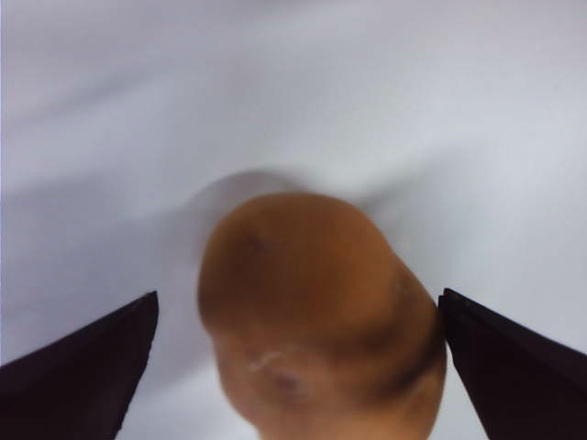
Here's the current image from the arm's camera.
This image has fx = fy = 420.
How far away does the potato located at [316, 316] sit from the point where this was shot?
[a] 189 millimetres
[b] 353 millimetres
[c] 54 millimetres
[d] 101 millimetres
d
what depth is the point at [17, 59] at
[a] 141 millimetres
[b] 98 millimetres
a
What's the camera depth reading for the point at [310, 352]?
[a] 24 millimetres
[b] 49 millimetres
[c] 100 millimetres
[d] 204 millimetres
c
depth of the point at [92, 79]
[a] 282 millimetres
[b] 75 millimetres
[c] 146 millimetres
c
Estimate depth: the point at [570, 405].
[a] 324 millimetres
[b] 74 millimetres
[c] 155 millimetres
b
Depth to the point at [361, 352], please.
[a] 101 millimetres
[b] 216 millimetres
a
